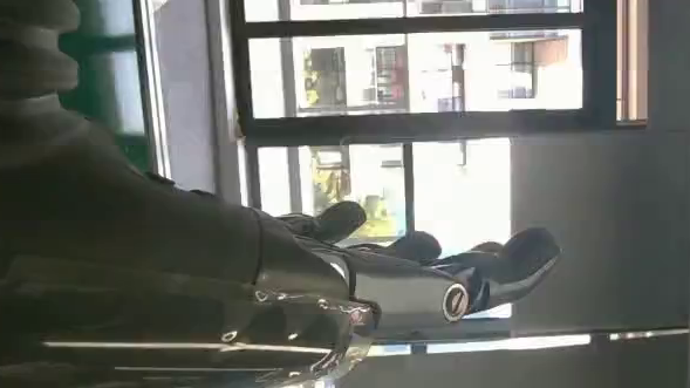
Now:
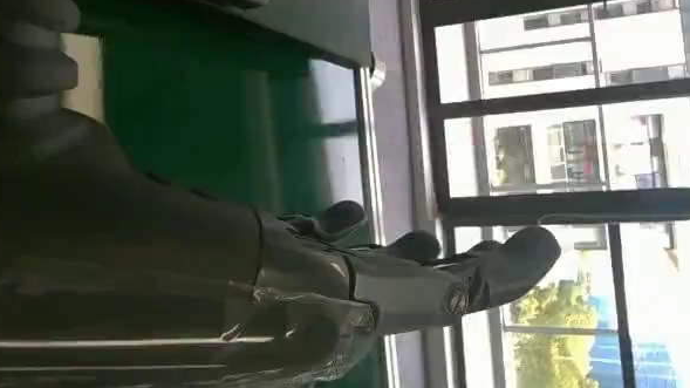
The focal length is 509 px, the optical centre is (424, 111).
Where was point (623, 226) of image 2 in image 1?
[417, 144]
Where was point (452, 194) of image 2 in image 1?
[256, 114]
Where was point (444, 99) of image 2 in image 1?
[249, 17]
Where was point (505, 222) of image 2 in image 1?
[311, 142]
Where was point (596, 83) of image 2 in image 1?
[404, 13]
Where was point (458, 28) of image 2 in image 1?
out of view
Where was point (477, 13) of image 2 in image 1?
out of view
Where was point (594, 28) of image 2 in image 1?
out of view
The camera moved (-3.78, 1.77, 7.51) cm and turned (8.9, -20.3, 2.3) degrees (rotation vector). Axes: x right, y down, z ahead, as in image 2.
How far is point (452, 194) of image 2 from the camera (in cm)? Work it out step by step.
Same point in image 1: (256, 114)
Lens distortion: small
With the camera's turn undone = (256, 114) rotated by (-8.9, 20.3, -2.3) degrees = (443, 195)
Disparity in x = 443 - 452 = -9 px, too small to triangulate
Depth ≈ 273.0 cm
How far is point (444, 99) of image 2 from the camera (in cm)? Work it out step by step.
Same point in image 1: (249, 17)
Lens distortion: small
With the camera's turn undone = (249, 17) rotated by (-8.9, 20.3, -2.3) degrees = (435, 104)
Disparity in x = 435 - 444 = -9 px, too small to triangulate
Depth ≈ 277.1 cm
